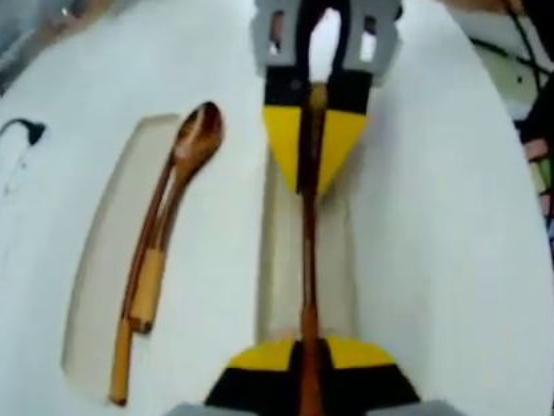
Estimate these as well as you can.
Operator: For this image, determine the depth of point x=269, y=76. No need to be exact. Reply in plain English.
Robot: The photo places point x=269, y=76 at a depth of 13 cm.
Operator: For this image, determine the depth of point x=466, y=96. No need to be exact. Reply in plain English.
Robot: The photo places point x=466, y=96 at a depth of 23 cm.
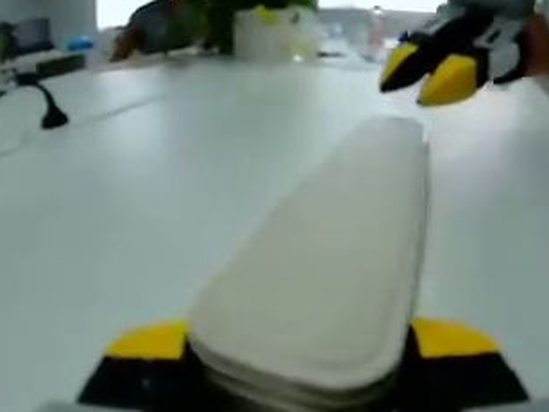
Operator: For this image, determine the depth of point x=380, y=292. No need to be exact. Reply in plain English.
Robot: The photo places point x=380, y=292 at a depth of 10 cm.
Operator: For this image, determine the depth of point x=31, y=20. No need to be exact. Reply in plain English.
Robot: The photo places point x=31, y=20 at a depth of 260 cm.
